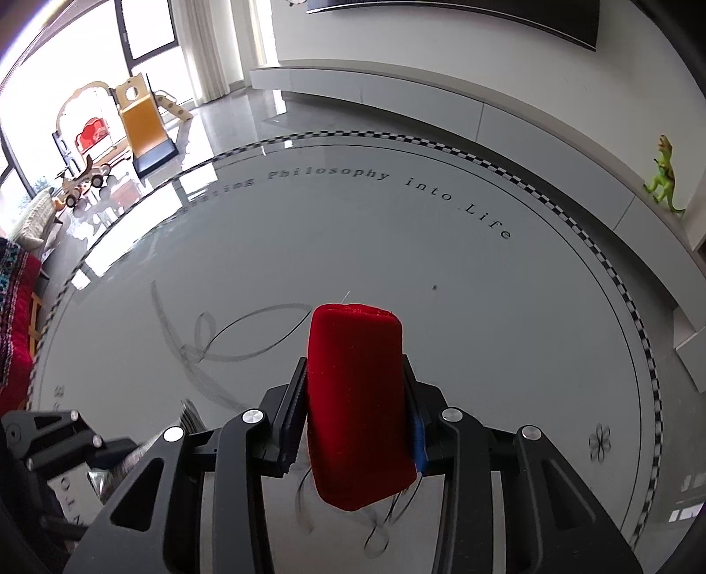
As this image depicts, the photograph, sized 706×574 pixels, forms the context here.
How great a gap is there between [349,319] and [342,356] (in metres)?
0.012

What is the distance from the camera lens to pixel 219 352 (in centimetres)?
18.2

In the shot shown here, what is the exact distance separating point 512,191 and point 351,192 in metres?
0.200

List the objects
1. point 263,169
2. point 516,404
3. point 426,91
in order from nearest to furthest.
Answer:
point 516,404 < point 263,169 < point 426,91

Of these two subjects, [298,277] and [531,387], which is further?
[298,277]

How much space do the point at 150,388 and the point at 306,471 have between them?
0.140 metres

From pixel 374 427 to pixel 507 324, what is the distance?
0.505 feet

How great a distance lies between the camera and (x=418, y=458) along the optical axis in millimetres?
67

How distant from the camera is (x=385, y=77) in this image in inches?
35.92

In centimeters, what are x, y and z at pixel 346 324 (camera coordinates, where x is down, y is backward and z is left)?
(0.8, -8.9, 0.2)

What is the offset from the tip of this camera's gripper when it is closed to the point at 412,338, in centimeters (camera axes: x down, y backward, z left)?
(-0.9, -5.4, -4.0)

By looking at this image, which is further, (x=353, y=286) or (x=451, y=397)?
(x=353, y=286)

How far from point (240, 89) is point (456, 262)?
12.060 feet

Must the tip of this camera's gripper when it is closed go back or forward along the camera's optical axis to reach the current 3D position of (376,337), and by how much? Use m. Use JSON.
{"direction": "back", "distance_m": 0.041}

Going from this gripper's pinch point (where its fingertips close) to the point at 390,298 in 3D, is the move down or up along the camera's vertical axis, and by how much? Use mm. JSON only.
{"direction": "up", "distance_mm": 37}

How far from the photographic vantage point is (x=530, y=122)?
0.632 metres

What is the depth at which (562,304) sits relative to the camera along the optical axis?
191mm

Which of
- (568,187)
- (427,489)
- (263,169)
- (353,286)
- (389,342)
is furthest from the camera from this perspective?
(568,187)

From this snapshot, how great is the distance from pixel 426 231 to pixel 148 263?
0.294 meters

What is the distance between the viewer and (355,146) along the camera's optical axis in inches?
13.21

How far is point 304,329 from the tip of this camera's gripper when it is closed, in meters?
0.073

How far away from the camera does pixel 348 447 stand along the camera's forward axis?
79 mm

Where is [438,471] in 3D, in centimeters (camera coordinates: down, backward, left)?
(4.8, -6.2, -2.4)

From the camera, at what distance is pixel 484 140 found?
2.696 feet

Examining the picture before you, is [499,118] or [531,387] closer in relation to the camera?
[531,387]

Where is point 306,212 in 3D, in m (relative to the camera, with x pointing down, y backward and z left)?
(-0.087, -0.260, 0.047)

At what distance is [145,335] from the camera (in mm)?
189
